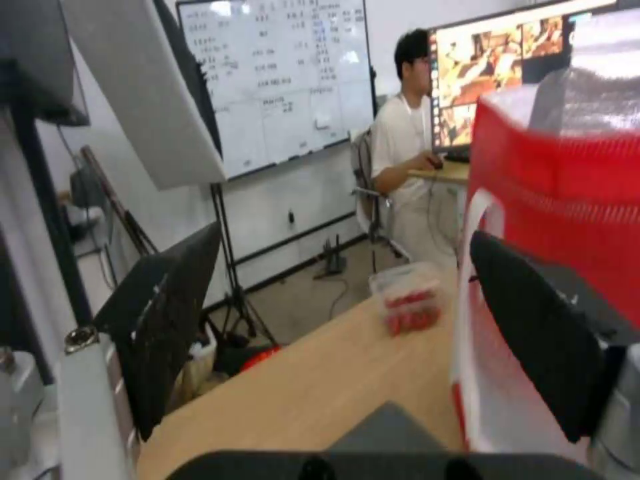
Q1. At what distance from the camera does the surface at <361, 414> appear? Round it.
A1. 45 centimeters

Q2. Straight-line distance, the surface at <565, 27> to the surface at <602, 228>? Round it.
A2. 137 centimeters

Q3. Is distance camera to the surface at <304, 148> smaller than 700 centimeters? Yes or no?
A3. yes

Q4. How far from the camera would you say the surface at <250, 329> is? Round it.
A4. 226 centimeters

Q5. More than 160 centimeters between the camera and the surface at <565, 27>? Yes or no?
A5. no

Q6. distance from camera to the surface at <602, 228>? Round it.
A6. 15 centimeters

